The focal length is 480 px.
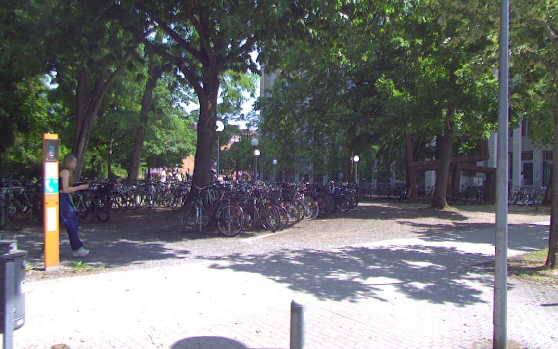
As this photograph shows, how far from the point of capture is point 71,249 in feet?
23.6

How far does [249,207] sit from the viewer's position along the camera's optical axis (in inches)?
481

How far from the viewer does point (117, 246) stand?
846cm

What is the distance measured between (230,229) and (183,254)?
3.17m

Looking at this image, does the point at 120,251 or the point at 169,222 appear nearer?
the point at 120,251

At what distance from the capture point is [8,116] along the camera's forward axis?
21898 mm

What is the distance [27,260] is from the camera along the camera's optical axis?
6645 mm

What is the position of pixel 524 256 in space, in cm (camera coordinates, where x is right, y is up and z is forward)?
(448, -145, 912)

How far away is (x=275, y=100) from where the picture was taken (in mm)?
36329

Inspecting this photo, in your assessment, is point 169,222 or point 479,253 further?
point 169,222

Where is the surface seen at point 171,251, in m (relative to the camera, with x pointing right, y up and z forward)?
(-1.87, -1.29, 8.16)

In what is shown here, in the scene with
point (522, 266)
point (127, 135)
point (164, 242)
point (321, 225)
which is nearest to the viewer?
point (522, 266)

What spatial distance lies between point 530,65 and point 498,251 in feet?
11.4

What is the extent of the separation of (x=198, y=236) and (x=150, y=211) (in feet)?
21.8

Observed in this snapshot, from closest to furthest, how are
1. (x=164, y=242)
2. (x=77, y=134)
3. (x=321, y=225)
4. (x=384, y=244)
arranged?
(x=164, y=242) < (x=384, y=244) < (x=321, y=225) < (x=77, y=134)

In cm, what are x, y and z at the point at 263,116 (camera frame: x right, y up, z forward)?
(-126, 438, 3741)

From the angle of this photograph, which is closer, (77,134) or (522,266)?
(522,266)

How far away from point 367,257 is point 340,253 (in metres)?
0.47

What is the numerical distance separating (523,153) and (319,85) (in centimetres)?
3109

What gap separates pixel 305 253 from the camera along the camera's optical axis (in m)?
8.41

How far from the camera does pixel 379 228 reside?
1281 cm

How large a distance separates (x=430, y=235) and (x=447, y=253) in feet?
9.55

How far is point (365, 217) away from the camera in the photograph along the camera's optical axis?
629 inches
